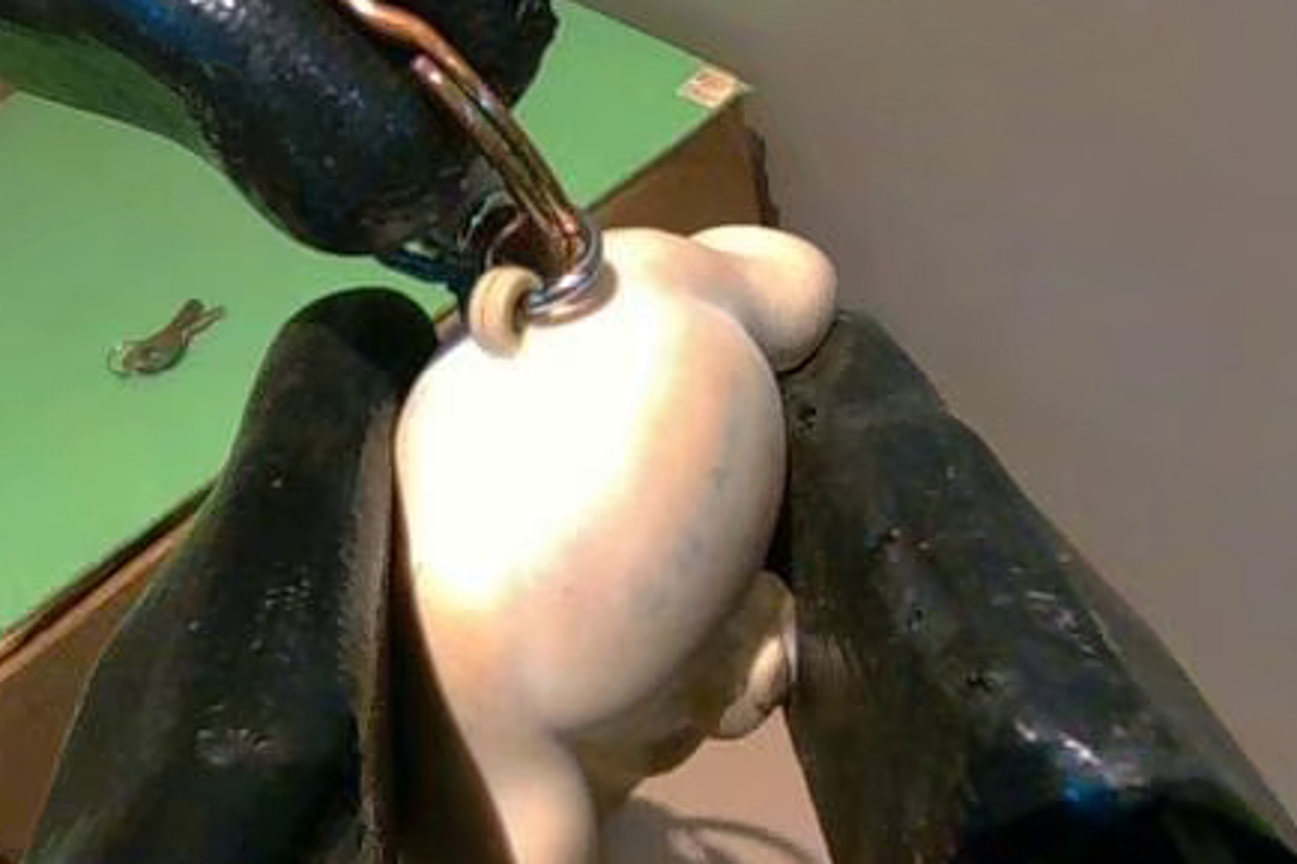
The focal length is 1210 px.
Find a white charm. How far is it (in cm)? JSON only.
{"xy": [590, 473], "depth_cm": 7.3}
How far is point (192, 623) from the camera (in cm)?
6.3
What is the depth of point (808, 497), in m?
0.08
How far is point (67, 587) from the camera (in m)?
0.49
